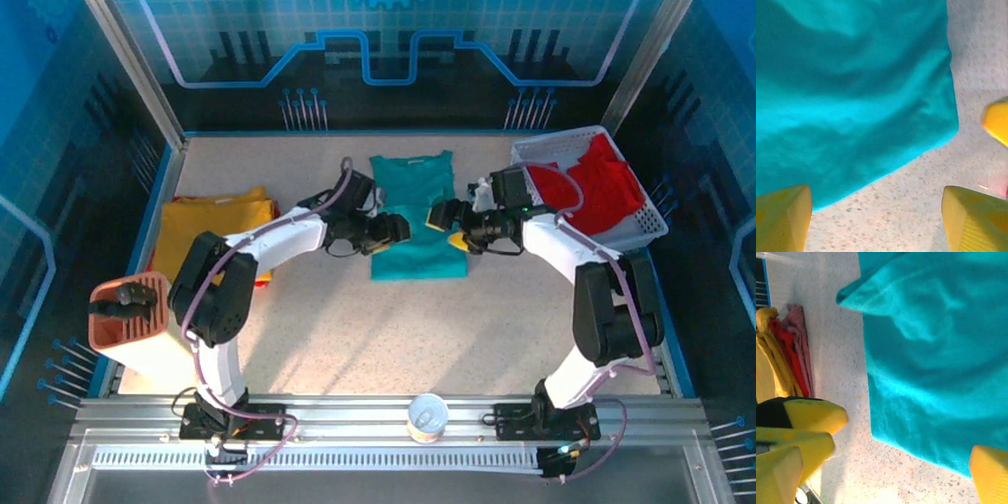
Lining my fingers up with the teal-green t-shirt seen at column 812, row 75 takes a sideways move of 4cm to the left.
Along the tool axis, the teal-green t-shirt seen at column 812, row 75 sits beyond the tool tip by 8cm.
